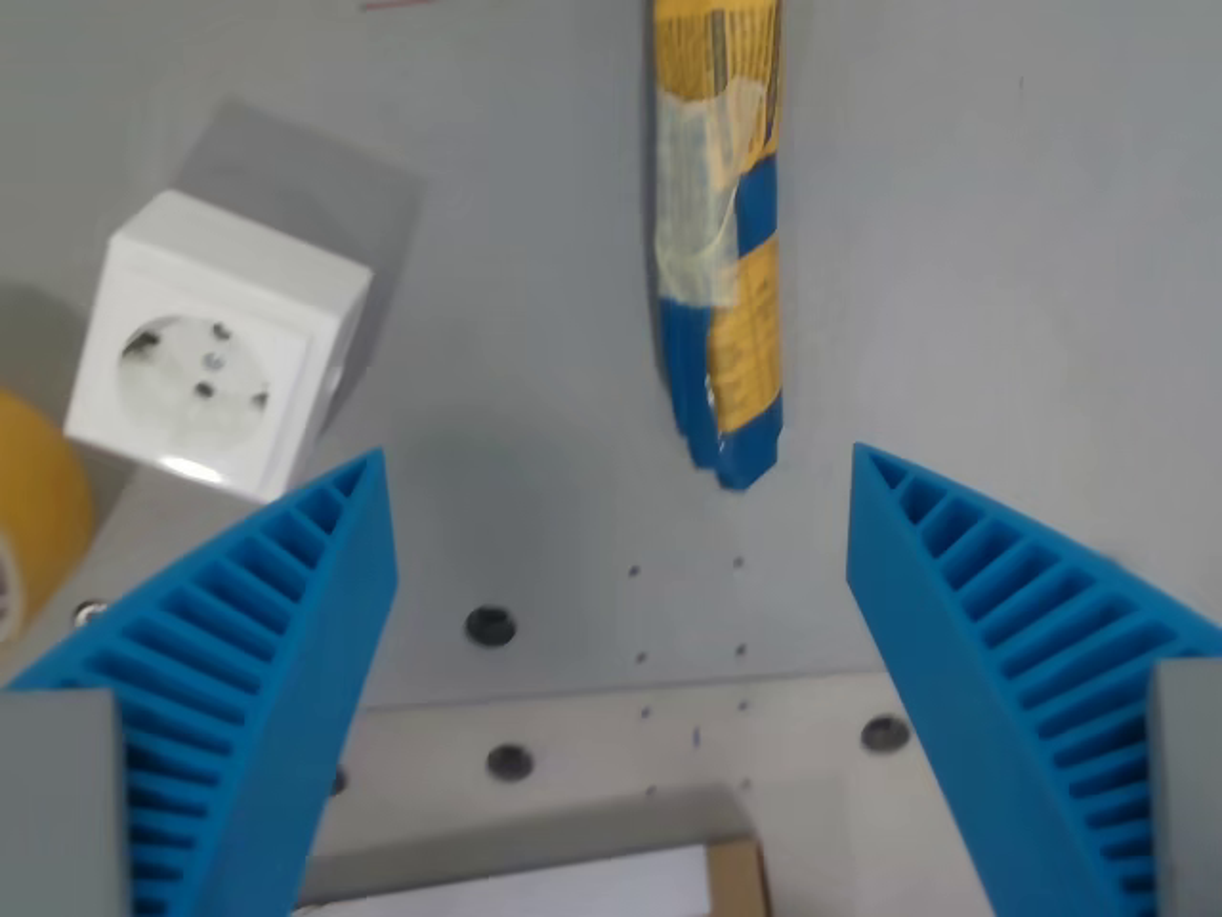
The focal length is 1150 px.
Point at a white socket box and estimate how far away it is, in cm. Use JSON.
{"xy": [222, 325], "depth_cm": 31.1}
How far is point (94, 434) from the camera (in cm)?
32.6
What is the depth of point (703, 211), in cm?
31.4
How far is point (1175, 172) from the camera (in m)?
0.345
